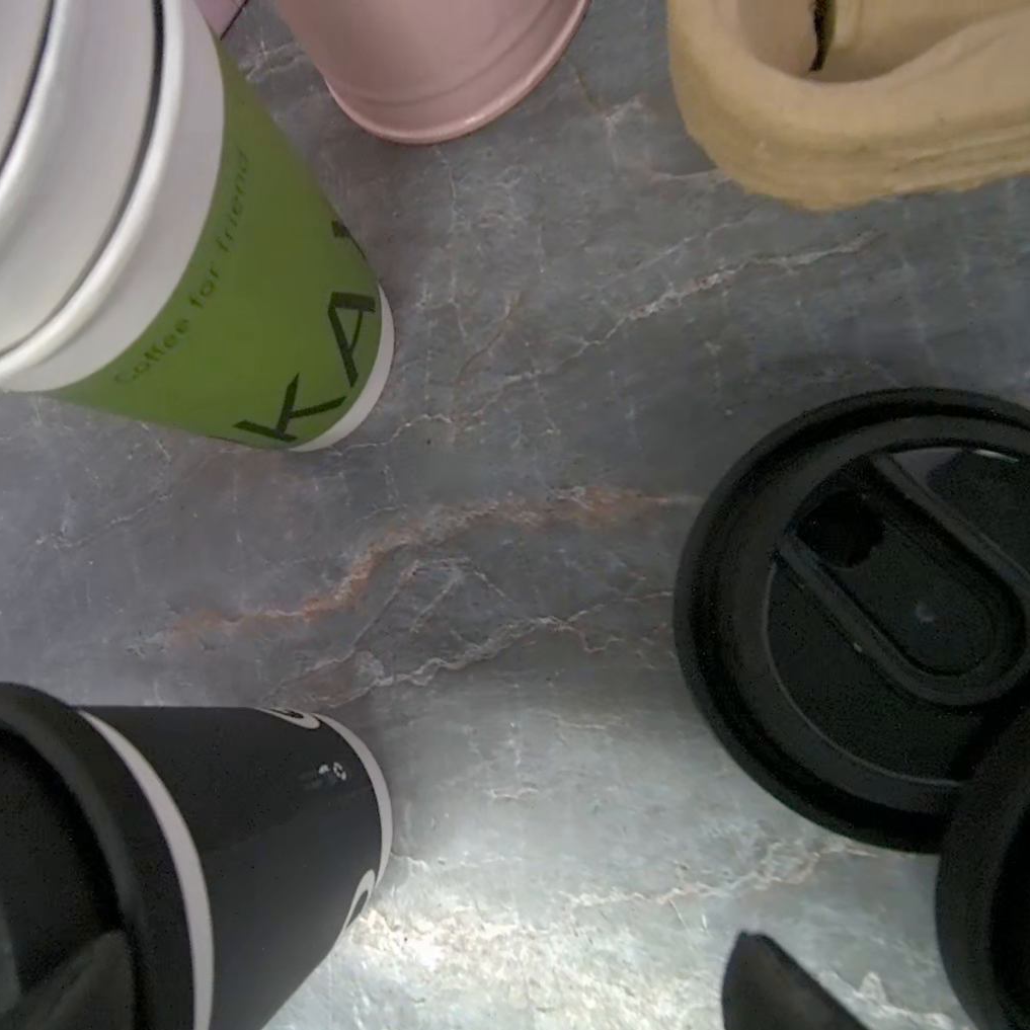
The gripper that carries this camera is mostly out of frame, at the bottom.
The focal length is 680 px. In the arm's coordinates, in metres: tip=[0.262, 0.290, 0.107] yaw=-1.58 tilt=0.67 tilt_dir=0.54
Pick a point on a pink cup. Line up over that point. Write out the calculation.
Pink cup: at (426, 65)
Spot straight below the gripper: (561, 827)
Gap right in the picture ≈ -0.026 m
Gap up in the picture ≈ 0.188 m
Picture right, in the arm's axes = (cos(yaw), sin(yaw)) = (cos(-1.58), sin(-1.58)) = (-0.009, -1.000)
Picture up, in the arm's axes = (-sin(yaw), cos(yaw)) = (1.000, -0.009)
Move = gap right * picture right + gap up * picture up = -0.026 * (-0.009, -1.000) + 0.188 * (1.000, -0.009) = (0.188, 0.024) m
Target = tip + move = (0.262, 0.290) + (0.188, 0.024) = (0.450, 0.314) m
Distance to move = sqrt(0.188^2 + 0.024^2) = 0.190 m
Already lined up (within 0.02 m)? 0.190 >= 0.02, so no
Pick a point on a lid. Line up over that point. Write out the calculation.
Lid: at (926, 542)
Spot straight below the gripper: (561, 827)
Gap right in the picture ≈ 0.077 m
Gap up in the picture ≈ 0.063 m
Picture right, in the arm's axes = (cos(yaw), sin(yaw)) = (cos(-1.58), sin(-1.58)) = (-0.009, -1.000)
Picture up, in the arm's axes = (-sin(yaw), cos(yaw)) = (1.000, -0.009)
Move = gap right * picture right + gap up * picture up = 0.077 * (-0.009, -1.000) + 0.063 * (1.000, -0.009) = (0.062, -0.078) m
Target = tip + move = (0.262, 0.290) + (0.062, -0.078) = (0.324, 0.212) m
Distance to move = sqrt(0.062^2 + (-0.078)^2) = 0.100 m
Already lined up (within 0.02 m)? 0.100 >= 0.02, so no
